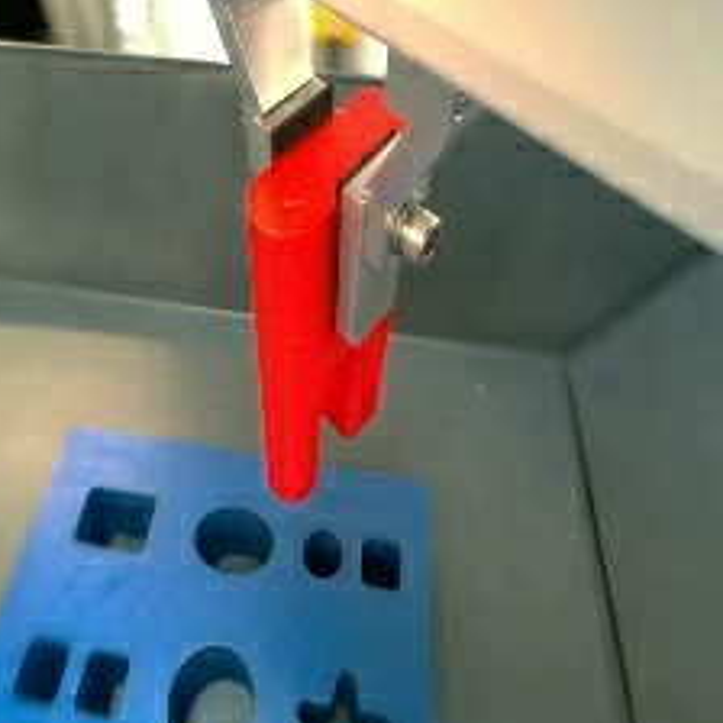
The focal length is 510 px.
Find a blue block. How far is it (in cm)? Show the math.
Location: (150, 576)
Endpoints: (1, 613), (427, 613)
Apparent size = 427 - 1 = 426 px
Actual size ≈ 22.9 cm
Depth = focal length * actual size / apparent size = 510 * 22.9 / 426 = 27.4 cm
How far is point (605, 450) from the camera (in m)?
0.36
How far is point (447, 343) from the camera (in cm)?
43.2
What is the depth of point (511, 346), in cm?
42.7
